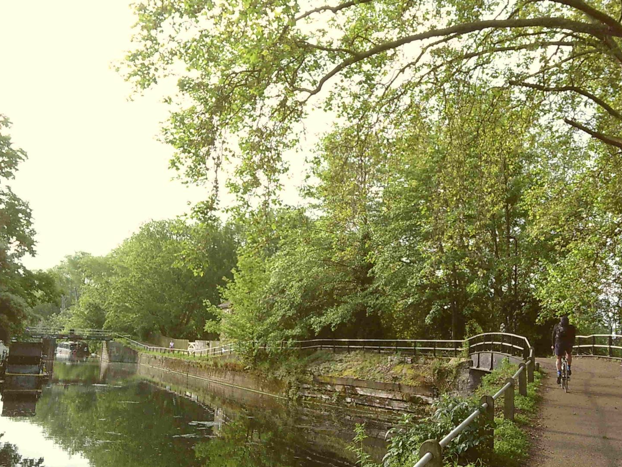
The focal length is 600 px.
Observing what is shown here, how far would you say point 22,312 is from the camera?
87.3 feet

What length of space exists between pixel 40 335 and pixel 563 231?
68.6 metres

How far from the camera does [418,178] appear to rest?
88.8 ft

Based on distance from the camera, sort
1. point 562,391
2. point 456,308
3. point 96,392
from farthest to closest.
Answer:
point 96,392
point 456,308
point 562,391

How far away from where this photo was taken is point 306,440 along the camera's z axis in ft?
67.1

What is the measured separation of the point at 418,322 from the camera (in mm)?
31234

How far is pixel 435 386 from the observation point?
22.7m

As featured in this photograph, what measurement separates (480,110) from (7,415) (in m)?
21.5

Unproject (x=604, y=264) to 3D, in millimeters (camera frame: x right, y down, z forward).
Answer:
(8575, 904, 17260)

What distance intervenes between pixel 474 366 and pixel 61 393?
80.0 feet

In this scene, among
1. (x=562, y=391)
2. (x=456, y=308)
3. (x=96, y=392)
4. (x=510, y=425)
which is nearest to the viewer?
(x=510, y=425)

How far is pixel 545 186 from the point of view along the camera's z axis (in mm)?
18746

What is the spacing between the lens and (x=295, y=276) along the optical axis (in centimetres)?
3106

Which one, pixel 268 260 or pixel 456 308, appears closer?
pixel 456 308

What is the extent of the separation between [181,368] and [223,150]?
42.4 m

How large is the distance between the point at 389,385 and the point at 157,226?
53.1 meters

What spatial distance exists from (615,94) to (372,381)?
14.8 m

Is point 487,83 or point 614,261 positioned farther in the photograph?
point 614,261

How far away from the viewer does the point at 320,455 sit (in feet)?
59.3

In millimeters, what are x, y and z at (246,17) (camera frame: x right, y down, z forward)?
(-975, -3287, 9227)

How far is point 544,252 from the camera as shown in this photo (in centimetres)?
2569

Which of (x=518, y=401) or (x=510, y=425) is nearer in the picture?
(x=510, y=425)

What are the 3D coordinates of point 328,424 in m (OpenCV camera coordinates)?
(0.68, 7.47, 23.51)
